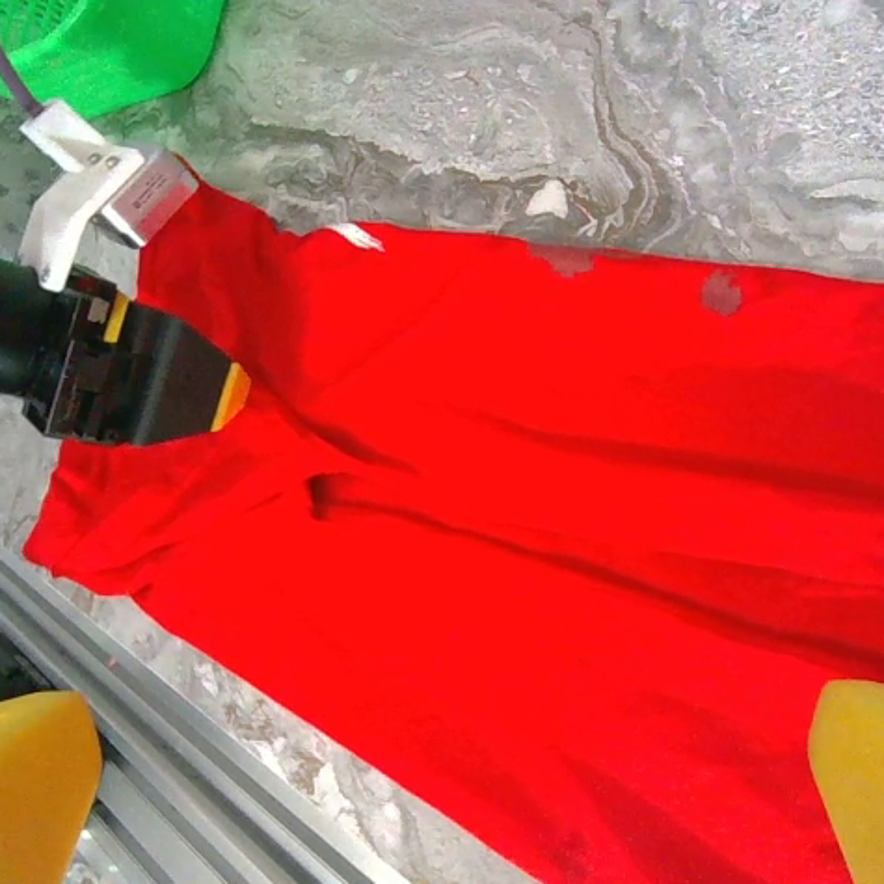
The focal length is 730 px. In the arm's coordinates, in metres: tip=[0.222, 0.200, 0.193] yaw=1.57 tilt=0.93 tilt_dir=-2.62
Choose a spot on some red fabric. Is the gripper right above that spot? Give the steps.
Red fabric: pixel (549, 522)
Spot straight below the gripper: (763, 698)
Gap right in the image: about -0.068 m
Gap up in the image: about 0.067 m
Image right, in the arm's axes = (cos(yaw), sin(yaw)) = (cos(1.57), sin(1.57)) = (0.001, 1.000)
Image up, in the arm's axes = (-sin(yaw), cos(yaw)) = (-1.000, 0.001)
Move = gap right * image right + gap up * image up = -0.068 * (0.001, 1.000) + 0.067 * (-1.000, 0.001) = (-0.067, -0.068) m
Target = tip + move = (0.222, 0.200) + (-0.067, -0.068) = (0.155, 0.132) m
Distance to move = sqrt((-0.067)^2 + (-0.068)^2) = 0.095 m
Lined up (within 0.02 m)? 0.095 >= 0.02, so no
